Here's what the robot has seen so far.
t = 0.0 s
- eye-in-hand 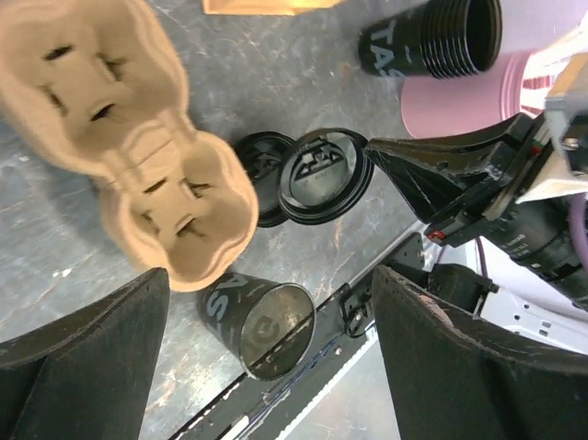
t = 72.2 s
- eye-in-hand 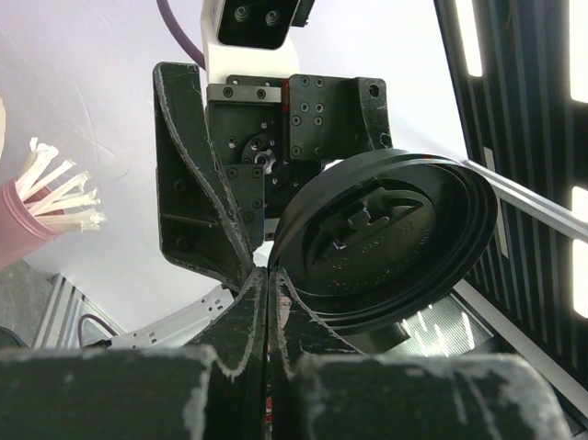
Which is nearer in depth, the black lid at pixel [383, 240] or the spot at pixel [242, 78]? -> black lid at pixel [383, 240]
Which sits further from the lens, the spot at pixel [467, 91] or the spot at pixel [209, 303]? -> spot at pixel [467, 91]
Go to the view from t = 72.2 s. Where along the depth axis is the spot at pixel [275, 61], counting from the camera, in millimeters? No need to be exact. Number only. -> 241
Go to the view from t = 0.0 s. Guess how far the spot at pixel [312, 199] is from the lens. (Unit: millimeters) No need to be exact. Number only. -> 353
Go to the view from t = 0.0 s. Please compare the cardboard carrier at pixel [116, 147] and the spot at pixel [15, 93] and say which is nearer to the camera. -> spot at pixel [15, 93]
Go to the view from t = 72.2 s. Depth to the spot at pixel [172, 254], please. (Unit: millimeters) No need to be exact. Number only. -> 205
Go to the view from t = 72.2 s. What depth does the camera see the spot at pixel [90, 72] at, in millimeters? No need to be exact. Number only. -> 658
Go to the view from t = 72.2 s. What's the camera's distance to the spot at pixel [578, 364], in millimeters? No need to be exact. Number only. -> 3160
